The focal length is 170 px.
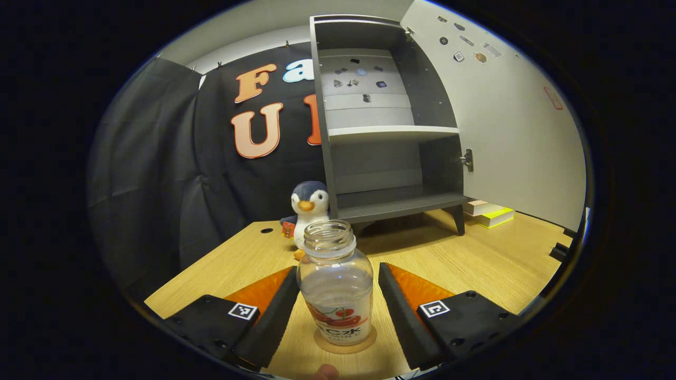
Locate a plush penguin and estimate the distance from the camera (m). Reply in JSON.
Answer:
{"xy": [309, 206], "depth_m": 0.405}

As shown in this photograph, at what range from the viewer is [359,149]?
0.61 meters

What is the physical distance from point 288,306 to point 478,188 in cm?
44.2

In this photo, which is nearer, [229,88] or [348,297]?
[348,297]

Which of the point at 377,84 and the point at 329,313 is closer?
the point at 329,313

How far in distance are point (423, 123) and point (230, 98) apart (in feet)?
3.52

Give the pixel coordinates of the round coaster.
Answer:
(345,349)

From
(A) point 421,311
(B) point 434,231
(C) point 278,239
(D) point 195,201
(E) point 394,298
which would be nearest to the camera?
(A) point 421,311

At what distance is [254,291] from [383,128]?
37.2cm

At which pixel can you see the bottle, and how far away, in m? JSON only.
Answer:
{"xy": [336, 290], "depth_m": 0.110}

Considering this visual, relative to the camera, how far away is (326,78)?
0.57 metres

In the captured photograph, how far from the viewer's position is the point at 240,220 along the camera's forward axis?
2.915 ft

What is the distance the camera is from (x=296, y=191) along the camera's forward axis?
1.382 ft

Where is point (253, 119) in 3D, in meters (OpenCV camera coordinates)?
(-0.480, -0.459, 0.762)

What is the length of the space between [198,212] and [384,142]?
100.0cm

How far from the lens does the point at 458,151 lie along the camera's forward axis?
1.222 feet

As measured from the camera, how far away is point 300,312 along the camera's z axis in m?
0.23

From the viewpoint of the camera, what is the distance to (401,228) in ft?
1.82

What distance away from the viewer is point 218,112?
0.73 metres

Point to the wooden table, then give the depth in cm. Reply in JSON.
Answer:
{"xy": [475, 264], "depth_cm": 26.3}

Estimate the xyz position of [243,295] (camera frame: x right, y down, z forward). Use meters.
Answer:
(-0.068, 0.081, 0.083)

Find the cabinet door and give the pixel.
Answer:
(507, 121)
